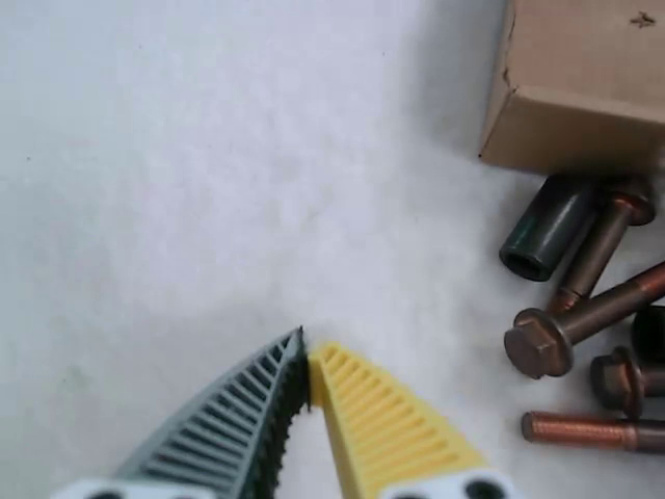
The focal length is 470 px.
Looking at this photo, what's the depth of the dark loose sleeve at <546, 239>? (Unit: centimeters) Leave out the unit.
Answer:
15.7
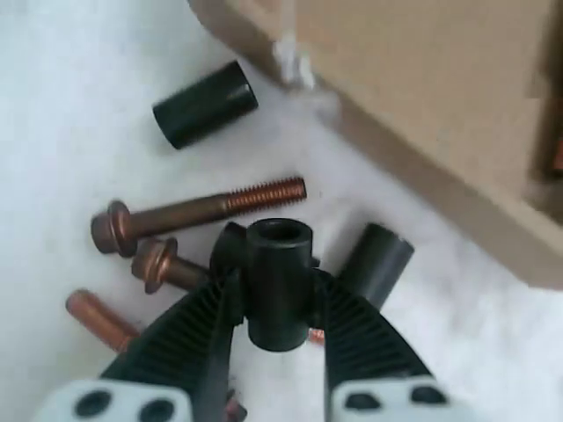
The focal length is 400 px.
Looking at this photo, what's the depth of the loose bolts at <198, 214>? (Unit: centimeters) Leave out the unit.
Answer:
13.7
